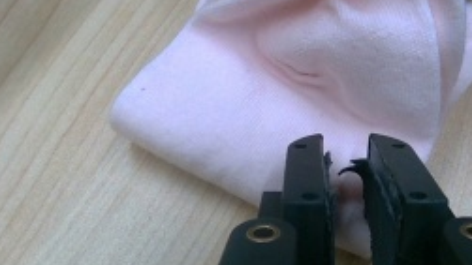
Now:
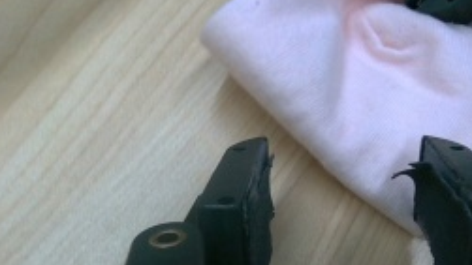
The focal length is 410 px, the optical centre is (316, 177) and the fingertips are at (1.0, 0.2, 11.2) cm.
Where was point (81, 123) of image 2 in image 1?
[7, 191]
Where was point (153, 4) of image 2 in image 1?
[72, 55]
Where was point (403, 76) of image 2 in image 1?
[326, 101]
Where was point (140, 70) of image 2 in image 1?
[63, 127]
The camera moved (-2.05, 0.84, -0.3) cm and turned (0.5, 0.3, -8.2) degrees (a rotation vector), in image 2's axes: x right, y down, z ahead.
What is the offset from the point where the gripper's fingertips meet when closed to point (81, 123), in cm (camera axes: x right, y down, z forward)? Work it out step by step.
In image 1: (7, 191)
Lens distortion: small
With the camera's turn undone = (7, 191) rotated by (-0.5, -0.3, 8.2) degrees = (5, 150)
Shift in x = 5 - 81 = -76 px
Pixels from centre = 5 - 316 = -311 px
Depth = (focal length · move right - pixels from centre · move ahead) / shift = (410 · (-2.05) - (-311) · (-0.3)) / (-76) = (-840.5 - 93.3) / (-76) = -933.8 / (-76) = 12.3 cm
Right of the camera = (x - centre x) · depth / focal length = (81 - 316) · 12.3 / 410 = -7.0 cm
Down from the camera = (y - centre y) · depth / focal length = (123 - 177) · 12.3 / 410 = -1.6 cm
Offset = (right, down, depth) - fingertips = (-7.0, -1.6, 12.3) - (1.0, 0.2, 11.2) = (-8.0, -1.8, 1.1) cm
Between the fingers? no
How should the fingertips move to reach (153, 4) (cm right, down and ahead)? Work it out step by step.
In image 1: (72, 55)
Lens distortion: small
With the camera's turn undone = (72, 55) rotated by (-0.5, -0.3, 8.2) degrees = (89, 25)
Shift in x = 89 - 153 = -64 px
Pixels from centre = 89 - 316 = -227 px
Depth = (focal length · move right - pixels from centre · move ahead) / shift = (410 · (-2.05) - (-227) · (-0.3)) / (-64) = (-840.5 - 68.1) / (-64) = -908.6 / (-64) = 14.2 cm
Right of the camera = (x - centre x) · depth / focal length = (153 - 316) · 14.2 / 410 = -5.6 cm
Down from the camera = (y - centre y) · depth / focal length = (4 - 177) · 14.2 / 410 = -6.0 cm
Offset = (right, down, depth) - fingertips = (-5.6, -6.0, 14.2) - (1.0, 0.2, 11.2) = (-6.6, -6.2, 3.0) cm
Between the fingers? no
